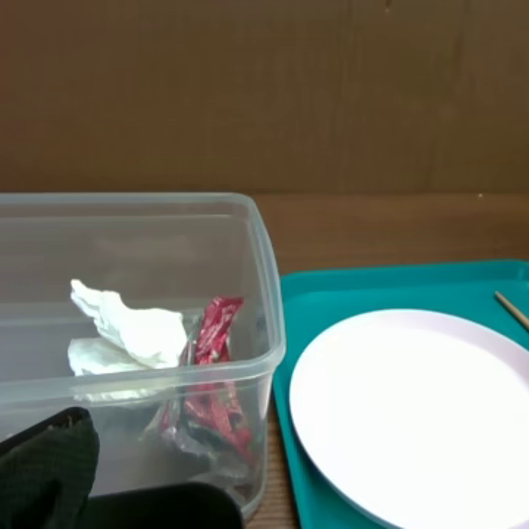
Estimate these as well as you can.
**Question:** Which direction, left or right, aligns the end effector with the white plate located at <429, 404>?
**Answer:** right

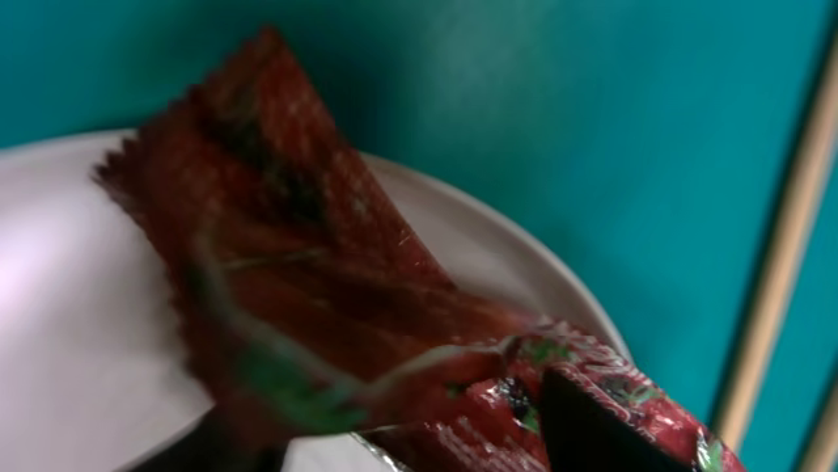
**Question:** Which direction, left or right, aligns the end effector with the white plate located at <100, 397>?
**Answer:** left

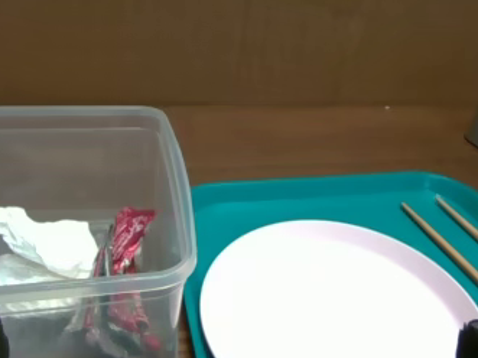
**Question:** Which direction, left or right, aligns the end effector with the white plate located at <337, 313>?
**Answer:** right

